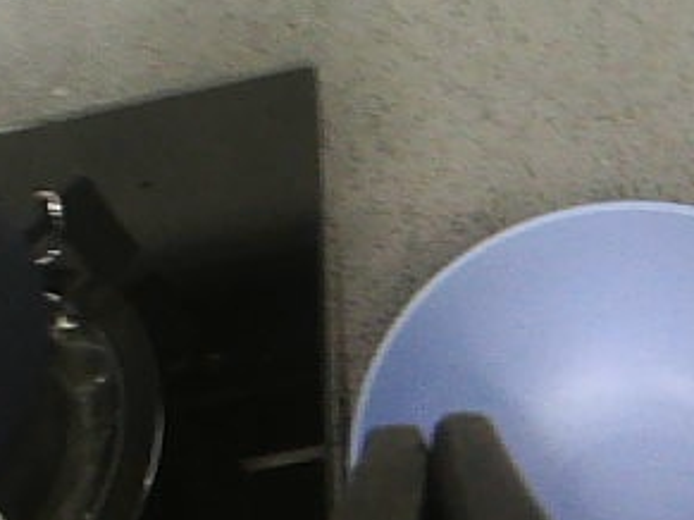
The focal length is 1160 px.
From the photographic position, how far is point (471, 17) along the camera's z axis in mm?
512

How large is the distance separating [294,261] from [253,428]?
7.0 cm

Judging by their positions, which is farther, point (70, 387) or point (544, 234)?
point (70, 387)

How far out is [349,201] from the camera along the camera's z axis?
47.4 cm

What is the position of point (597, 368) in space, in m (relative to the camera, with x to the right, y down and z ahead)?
(0.084, 0.036, 0.388)

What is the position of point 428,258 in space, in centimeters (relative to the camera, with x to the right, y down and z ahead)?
(3.1, 0.0, 44.7)

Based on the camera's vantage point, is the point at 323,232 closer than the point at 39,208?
No

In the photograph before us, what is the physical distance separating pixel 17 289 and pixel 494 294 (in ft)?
0.482

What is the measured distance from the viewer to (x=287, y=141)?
1.627 ft

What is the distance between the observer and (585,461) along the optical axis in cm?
37.5

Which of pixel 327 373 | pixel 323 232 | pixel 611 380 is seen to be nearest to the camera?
pixel 611 380

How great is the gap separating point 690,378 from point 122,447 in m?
0.198

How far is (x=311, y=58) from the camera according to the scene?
52.5 centimetres

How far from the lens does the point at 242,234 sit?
47.4cm

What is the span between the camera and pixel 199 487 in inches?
16.37

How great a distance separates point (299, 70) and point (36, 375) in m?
0.200

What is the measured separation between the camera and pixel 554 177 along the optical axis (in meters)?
0.451

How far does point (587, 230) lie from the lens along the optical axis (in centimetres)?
35.9

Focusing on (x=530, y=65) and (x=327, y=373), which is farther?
(x=530, y=65)

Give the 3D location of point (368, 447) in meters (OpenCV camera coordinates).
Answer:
(0.002, 0.017, 0.108)

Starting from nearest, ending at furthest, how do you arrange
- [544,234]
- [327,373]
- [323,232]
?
[544,234], [327,373], [323,232]

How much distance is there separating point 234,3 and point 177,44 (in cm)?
3.4

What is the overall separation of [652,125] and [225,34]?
0.686 ft
